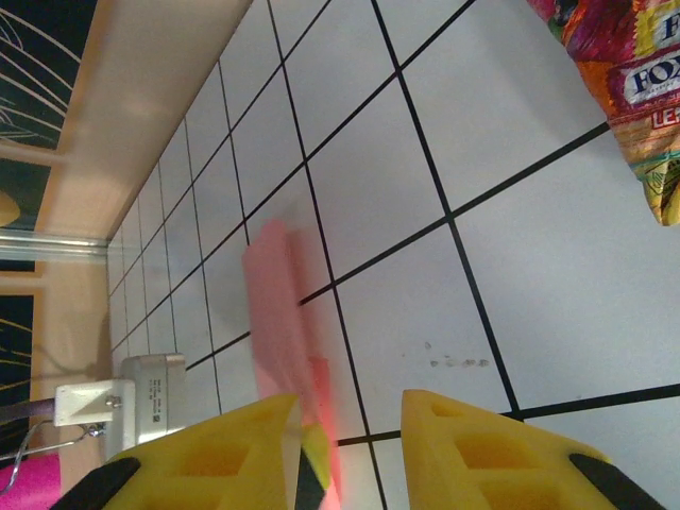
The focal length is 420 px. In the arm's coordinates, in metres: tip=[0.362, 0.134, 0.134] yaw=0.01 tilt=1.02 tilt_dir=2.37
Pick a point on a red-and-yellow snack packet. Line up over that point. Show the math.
Red-and-yellow snack packet: pixel (627, 96)
Where the gripper would land: (573, 373)
Error right in the picture ≈ 0.039 m
Error up in the picture ≈ 0.095 m
Picture right, in the arm's axes = (cos(yaw), sin(yaw)) = (cos(0.01), sin(0.01)) = (1.000, 0.010)
Picture up, in the arm's axes = (-sin(yaw), cos(yaw)) = (-0.010, 1.000)
Move = error right · picture right + error up · picture up = 0.039 · (1.000, 0.010) + 0.095 · (-0.010, 1.000) = (0.038, 0.095) m
Target = tip + move = (0.362, 0.134) + (0.038, 0.095) = (0.400, 0.229) m
Distance to move = √(0.038² + 0.095²) = 0.102 m
Lined up to begin with (within 0.02 m)? 0.102 ≥ 0.02, so no
